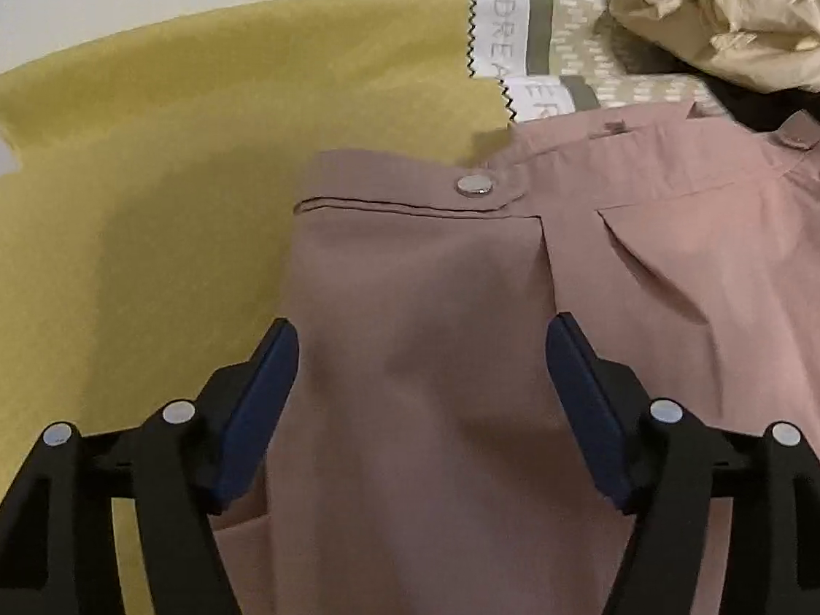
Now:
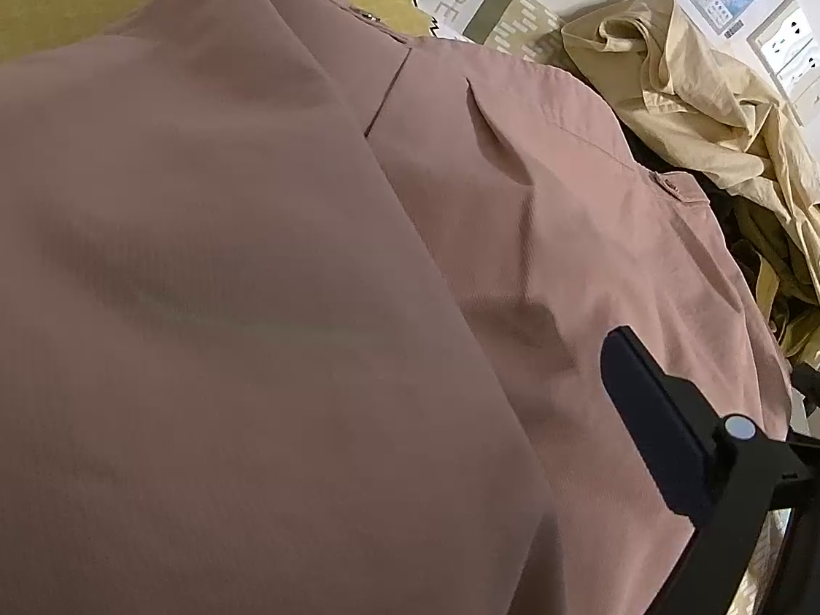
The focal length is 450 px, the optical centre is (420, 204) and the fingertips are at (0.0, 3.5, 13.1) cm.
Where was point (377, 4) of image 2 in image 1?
[447, 98]
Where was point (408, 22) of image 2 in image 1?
[483, 100]
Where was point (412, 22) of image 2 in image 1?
[486, 98]
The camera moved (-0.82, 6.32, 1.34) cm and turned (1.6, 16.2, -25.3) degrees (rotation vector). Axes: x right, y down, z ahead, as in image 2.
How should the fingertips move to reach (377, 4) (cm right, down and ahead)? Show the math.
Same point in image 1: (447, 98)
Lens distortion: too large to triangulate
Depth ≈ 28.0 cm
Right of the camera ≈ -2.9 cm
Down from the camera ≈ -13.5 cm
From the fingertips = (right, down, depth) - fingertips = (-2.9, -13.5, 28.0) - (0.0, 3.5, 13.1) = (-2.9, -17.0, 14.9) cm
Would the fingertips close on that exact spot? no
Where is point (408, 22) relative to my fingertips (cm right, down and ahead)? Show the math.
Same point in image 1: (483, 100)
Lens distortion: too large to triangulate
Depth ≈ 27.6 cm
Right of the camera ≈ -0.8 cm
Down from the camera ≈ -11.9 cm
From the fingertips = (right, down, depth) - fingertips = (-0.8, -11.9, 27.6) - (0.0, 3.5, 13.1) = (-0.8, -15.4, 14.5) cm
Would the fingertips close on that exact spot? no
